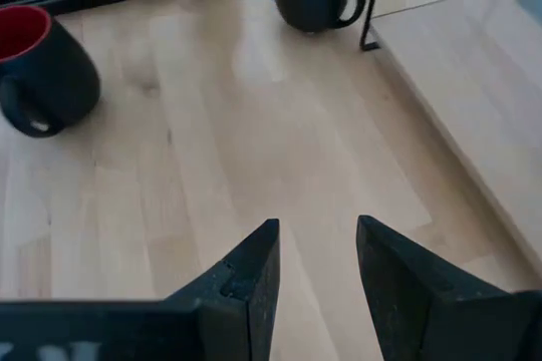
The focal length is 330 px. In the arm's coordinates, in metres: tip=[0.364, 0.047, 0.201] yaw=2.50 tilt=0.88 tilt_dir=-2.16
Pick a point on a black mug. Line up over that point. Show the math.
Black mug: at (29, 61)
Where the gripper would land: (314, 318)
Error right in the image ≈ -0.263 m
Error up in the image ≈ 0.214 m
Image right, in the arm's axes = (cos(yaw), sin(yaw)) = (cos(2.50), sin(2.50)) = (-0.801, 0.598)
Image up, in the arm's axes = (-sin(yaw), cos(yaw)) = (-0.598, -0.801)
Move = error right × image right + error up × image up = -0.263 × (-0.801, 0.598) + 0.214 × (-0.598, -0.801) = (0.083, -0.329) m
Goal = tip + move = (0.364, 0.047) + (0.083, -0.329) = (0.447, -0.282) m
Distance to move = √(0.083² + (-0.329)²) = 0.339 m
Lined up before moving (within 0.02 m)? 0.339 ≥ 0.02, so no
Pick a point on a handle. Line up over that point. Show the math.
Handle: at (33, 125)
Where the gripper would land: (314, 318)
Error right in the image ≈ -0.278 m
Error up in the image ≈ 0.173 m
Image right, in the arm's axes = (cos(yaw), sin(yaw)) = (cos(2.50), sin(2.50)) = (-0.801, 0.598)
Image up, in the arm's axes = (-sin(yaw), cos(yaw)) = (-0.598, -0.801)
Move = error right × image right + error up × image up = -0.278 × (-0.801, 0.598) + 0.173 × (-0.598, -0.801) = (0.119, -0.305) m
Goal = tip + move = (0.364, 0.047) + (0.119, -0.305) = (0.483, -0.258) m
Distance to move = √(0.119² + (-0.305)²) = 0.327 m
Lined up before moving (within 0.02 m)? 0.327 ≥ 0.02, so no
